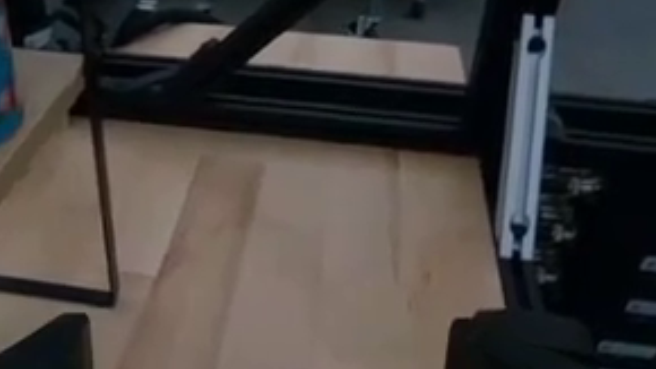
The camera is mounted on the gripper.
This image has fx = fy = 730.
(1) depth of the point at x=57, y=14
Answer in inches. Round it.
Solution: 22in.
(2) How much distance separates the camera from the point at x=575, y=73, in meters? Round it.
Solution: 2.60m.
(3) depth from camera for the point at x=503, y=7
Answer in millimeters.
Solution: 495mm.
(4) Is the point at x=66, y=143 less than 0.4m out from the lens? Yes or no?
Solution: No.
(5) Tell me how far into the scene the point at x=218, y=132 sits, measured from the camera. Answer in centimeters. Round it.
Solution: 55cm.
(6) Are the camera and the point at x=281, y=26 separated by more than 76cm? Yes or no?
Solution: No.
